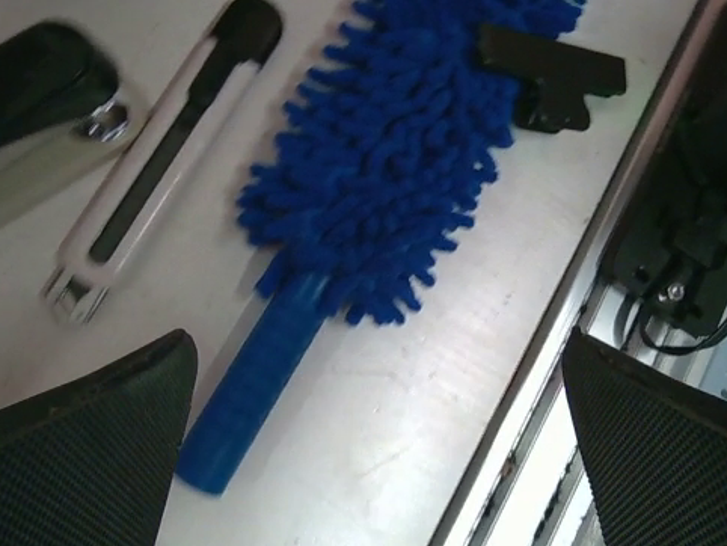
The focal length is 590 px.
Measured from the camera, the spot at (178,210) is 267 mm away.
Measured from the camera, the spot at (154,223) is 259 mm away.
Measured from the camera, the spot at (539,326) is 296 mm away.
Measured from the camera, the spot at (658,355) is 301 mm away.
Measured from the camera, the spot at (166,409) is 132 mm away.
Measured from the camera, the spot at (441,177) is 255 mm away.
